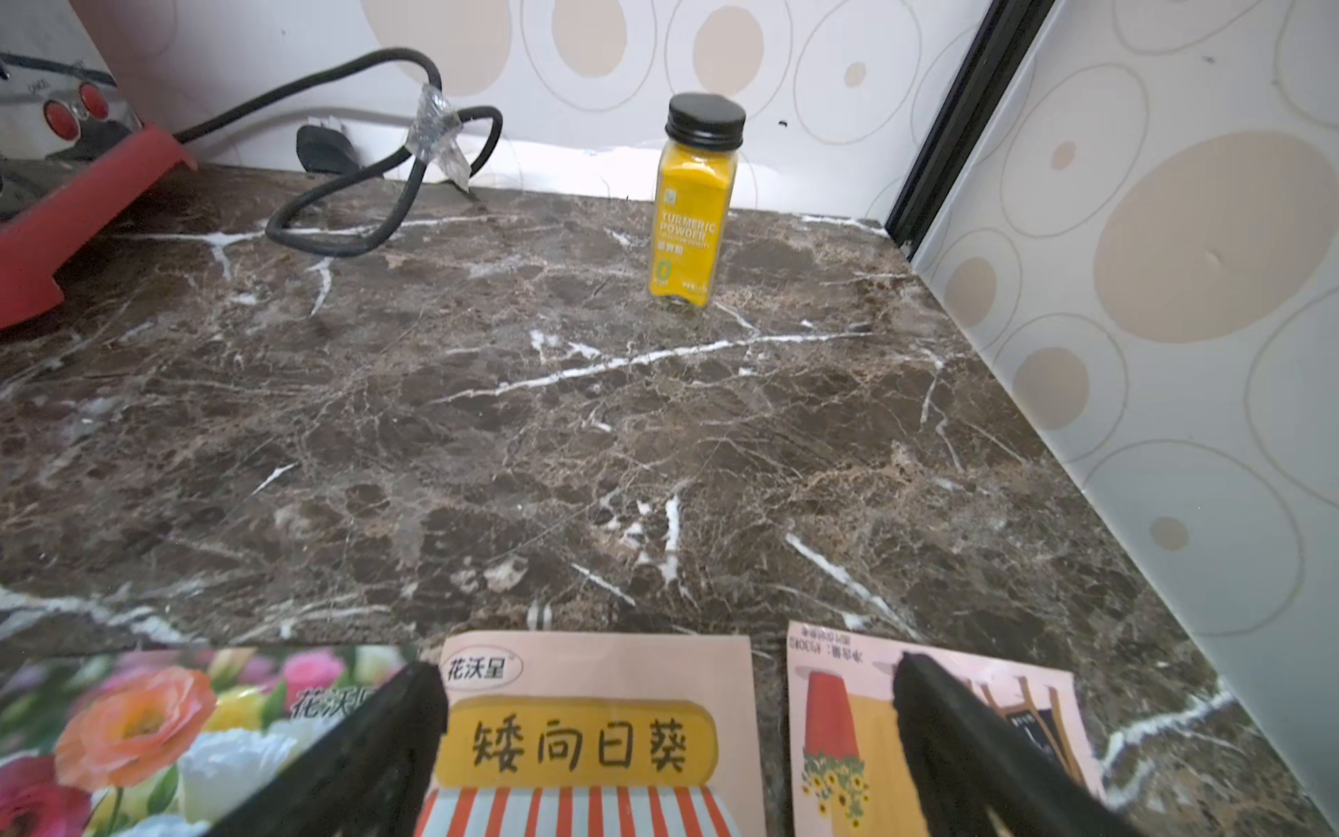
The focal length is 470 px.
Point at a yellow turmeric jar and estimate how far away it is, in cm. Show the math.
Location: (692, 209)
Opposite edges: (656, 191), (728, 203)
Apparent span = sqrt((728 - 656)^2 + (203 - 191)^2) = 73 px
Physical span ≈ 4.1 cm
Distance from the camera = focal length * physical span / apparent span = 470 * 4.1 / 73 = 26.4 cm
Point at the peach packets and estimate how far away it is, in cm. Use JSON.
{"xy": [594, 724], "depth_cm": 15.5}
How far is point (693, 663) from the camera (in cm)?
16.7
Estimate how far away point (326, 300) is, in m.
0.274
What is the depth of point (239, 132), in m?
0.367
